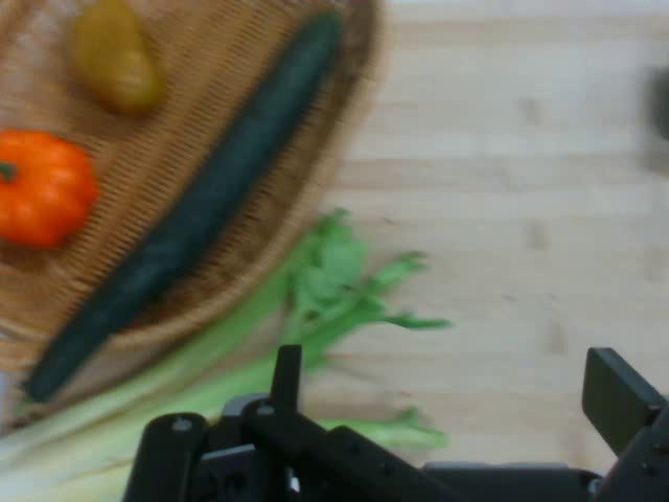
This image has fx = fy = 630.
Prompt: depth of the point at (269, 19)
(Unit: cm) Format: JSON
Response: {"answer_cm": 49.2}

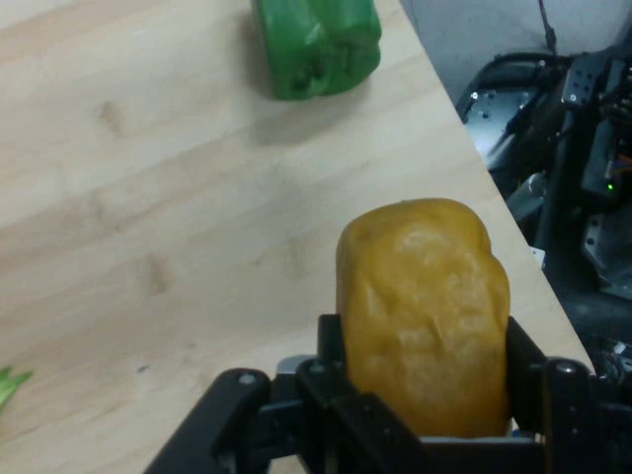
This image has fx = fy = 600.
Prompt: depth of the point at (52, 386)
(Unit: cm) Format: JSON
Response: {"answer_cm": 32.5}

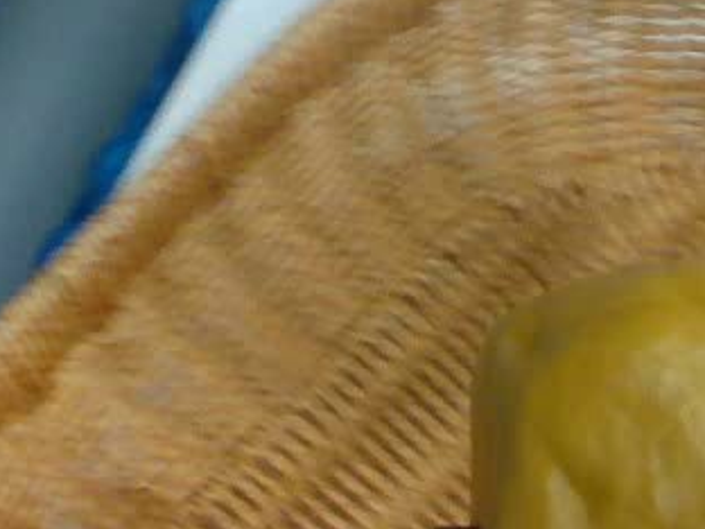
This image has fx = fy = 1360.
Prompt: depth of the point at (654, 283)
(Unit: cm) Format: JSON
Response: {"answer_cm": 16.7}

